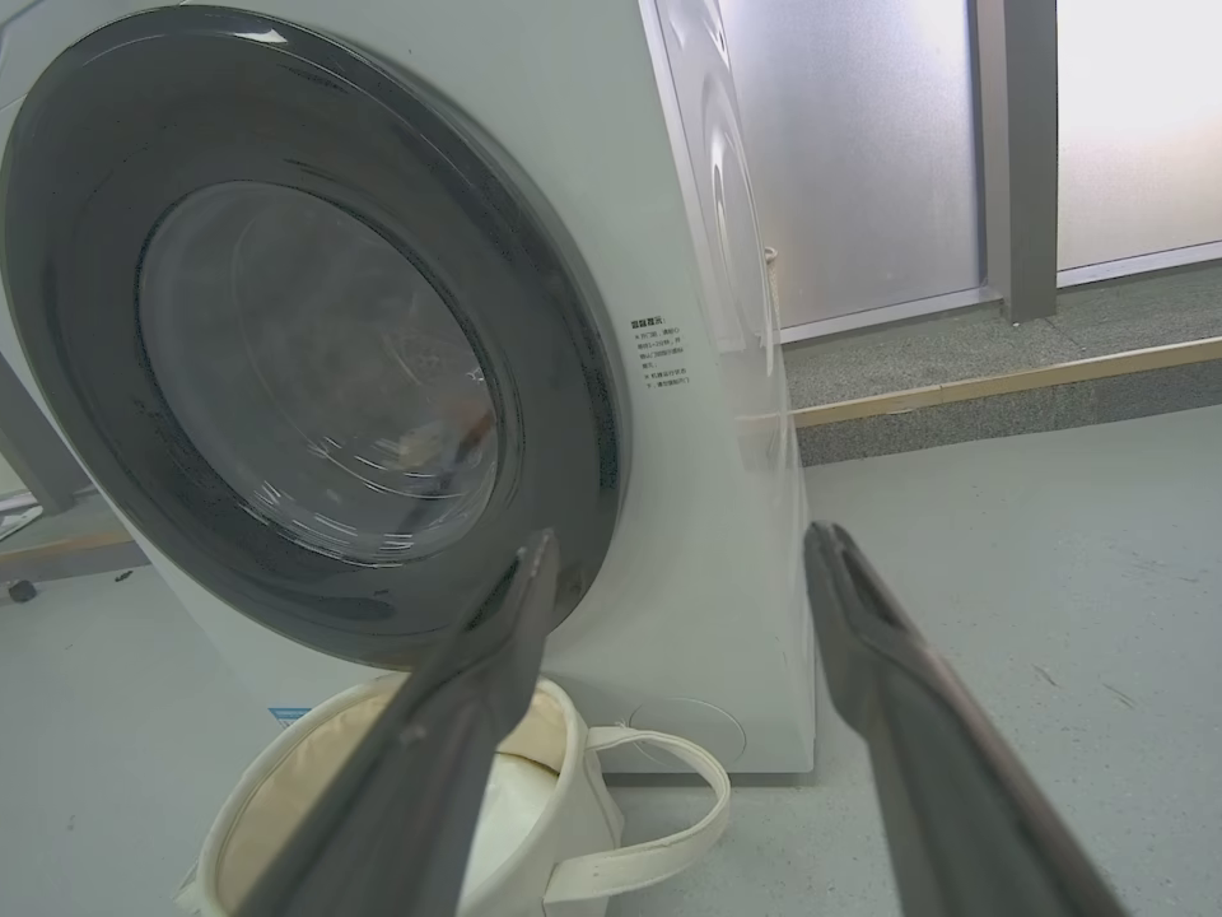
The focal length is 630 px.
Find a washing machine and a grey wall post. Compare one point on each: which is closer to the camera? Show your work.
Washing machine: at (346, 243), depth ≈ 43.1 cm
Grey wall post: at (1003, 150), depth ≈ 107.2 cm
Comparison: 43.1 < 107.2
Closer: washing machine
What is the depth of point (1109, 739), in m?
0.574
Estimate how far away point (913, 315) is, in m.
1.280
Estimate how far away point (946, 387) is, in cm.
106.2
